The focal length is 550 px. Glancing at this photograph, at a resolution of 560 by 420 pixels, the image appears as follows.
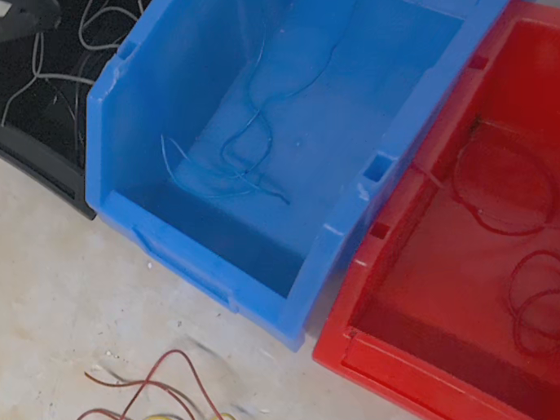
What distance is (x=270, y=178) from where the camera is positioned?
39.1 cm

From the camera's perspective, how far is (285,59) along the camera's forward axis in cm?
42.3

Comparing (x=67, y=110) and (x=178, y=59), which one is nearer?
(x=178, y=59)

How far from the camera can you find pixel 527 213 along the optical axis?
372 millimetres

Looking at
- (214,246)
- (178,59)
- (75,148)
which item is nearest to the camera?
(178,59)

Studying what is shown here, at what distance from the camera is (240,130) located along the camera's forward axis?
40.3cm

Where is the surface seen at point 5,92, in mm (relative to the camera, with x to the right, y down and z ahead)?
(-194, -83, 374)

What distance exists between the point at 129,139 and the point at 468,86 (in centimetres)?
16.9

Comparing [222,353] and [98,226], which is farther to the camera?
[98,226]

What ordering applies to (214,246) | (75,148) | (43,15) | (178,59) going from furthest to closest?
(75,148) → (214,246) → (178,59) → (43,15)

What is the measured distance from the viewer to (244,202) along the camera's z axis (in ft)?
1.265

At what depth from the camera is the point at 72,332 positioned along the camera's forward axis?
360mm

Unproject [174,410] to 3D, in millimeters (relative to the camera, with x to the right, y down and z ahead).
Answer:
(-63, 118, 338)

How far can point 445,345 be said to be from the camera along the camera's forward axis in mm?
346

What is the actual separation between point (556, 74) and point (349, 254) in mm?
137

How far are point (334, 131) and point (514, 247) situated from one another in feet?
0.387

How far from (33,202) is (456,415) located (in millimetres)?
304

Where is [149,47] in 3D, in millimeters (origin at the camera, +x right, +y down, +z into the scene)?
(-71, -82, 309)

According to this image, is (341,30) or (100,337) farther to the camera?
(341,30)

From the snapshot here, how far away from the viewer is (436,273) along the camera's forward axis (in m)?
0.361

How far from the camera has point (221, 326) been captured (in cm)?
35.8

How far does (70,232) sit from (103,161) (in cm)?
9.8

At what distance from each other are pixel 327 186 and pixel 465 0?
0.129 metres
